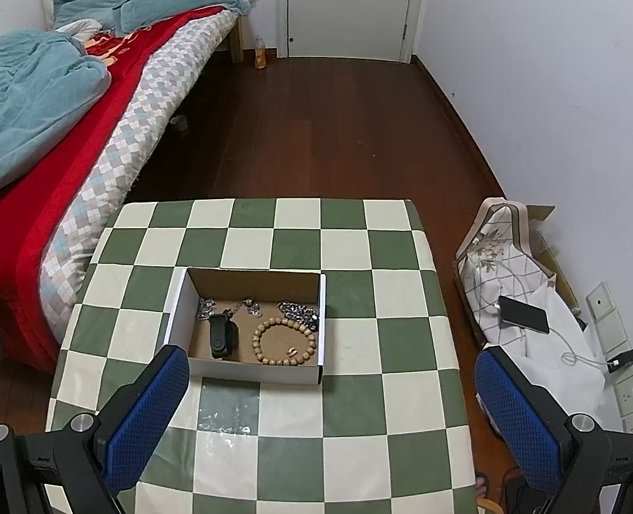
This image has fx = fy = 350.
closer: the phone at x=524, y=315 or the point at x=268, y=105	phone at x=524, y=315
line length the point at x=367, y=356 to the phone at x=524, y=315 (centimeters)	54.0
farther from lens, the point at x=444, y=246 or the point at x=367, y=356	point at x=444, y=246
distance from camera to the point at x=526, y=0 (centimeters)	80.1
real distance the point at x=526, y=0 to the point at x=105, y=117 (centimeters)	141.3
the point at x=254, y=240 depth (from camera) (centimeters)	54.9
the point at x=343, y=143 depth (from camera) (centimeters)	148.9
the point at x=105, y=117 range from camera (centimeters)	72.4
